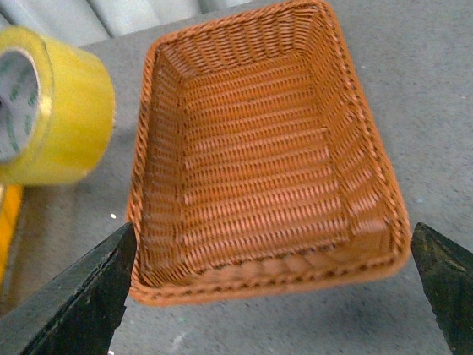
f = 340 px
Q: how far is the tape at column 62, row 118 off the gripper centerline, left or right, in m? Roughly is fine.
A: 0.12 meters left.
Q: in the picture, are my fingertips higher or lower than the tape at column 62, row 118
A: Lower.
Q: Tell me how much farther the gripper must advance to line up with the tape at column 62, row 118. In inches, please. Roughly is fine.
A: Around 5 inches.
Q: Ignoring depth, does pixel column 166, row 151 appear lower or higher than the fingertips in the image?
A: Higher.
